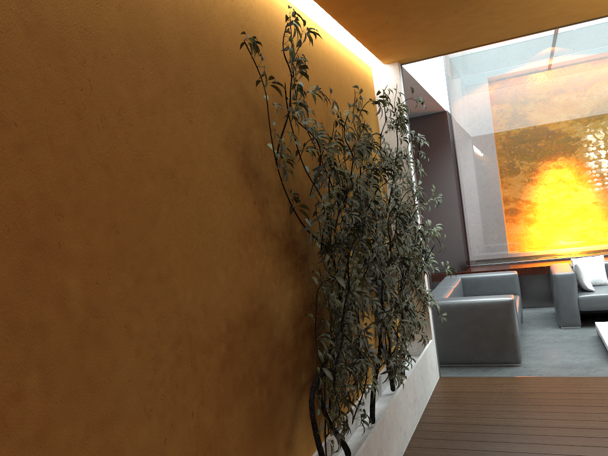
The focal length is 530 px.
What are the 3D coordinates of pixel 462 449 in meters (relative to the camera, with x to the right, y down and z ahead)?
(1.05, 1.47, 3.49)

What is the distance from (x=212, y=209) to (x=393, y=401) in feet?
6.57

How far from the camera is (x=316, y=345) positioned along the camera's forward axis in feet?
8.02

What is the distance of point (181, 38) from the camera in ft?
6.97

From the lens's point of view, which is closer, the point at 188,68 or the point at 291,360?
the point at 188,68

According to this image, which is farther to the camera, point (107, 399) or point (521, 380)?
point (521, 380)

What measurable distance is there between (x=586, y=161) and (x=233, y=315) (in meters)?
7.00

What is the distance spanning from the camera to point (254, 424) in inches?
90.6

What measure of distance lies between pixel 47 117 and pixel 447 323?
179 inches

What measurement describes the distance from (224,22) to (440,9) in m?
1.91

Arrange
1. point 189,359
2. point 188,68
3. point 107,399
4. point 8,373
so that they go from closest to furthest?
point 8,373 → point 107,399 → point 189,359 → point 188,68

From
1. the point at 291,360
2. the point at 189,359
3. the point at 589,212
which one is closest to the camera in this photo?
the point at 189,359

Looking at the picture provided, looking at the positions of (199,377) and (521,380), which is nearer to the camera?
(199,377)

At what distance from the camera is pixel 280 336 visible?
8.61ft

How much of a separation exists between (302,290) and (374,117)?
246cm

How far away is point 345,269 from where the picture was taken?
231 centimetres

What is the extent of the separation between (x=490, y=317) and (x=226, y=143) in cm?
372

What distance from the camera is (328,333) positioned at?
2.42 metres

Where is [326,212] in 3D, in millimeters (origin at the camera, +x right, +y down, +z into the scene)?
(108, -74, 2487)

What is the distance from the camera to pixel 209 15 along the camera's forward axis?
7.68 feet

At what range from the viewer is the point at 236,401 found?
2192mm

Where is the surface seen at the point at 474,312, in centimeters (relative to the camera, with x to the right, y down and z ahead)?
(167, 83, 517)

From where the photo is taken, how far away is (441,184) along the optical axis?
7889 millimetres
